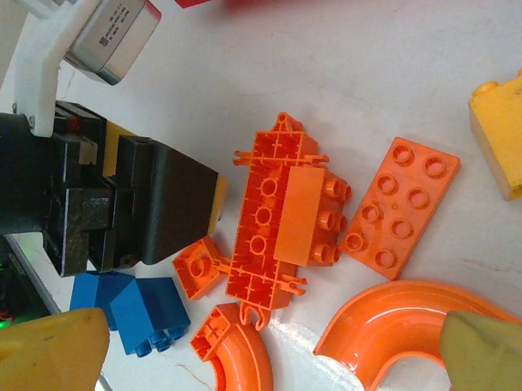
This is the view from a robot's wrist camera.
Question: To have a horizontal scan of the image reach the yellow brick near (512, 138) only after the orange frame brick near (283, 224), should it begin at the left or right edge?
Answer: left

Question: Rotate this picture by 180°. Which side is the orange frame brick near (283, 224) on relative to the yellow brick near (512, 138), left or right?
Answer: right

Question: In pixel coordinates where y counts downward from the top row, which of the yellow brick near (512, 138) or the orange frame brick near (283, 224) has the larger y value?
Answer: the orange frame brick

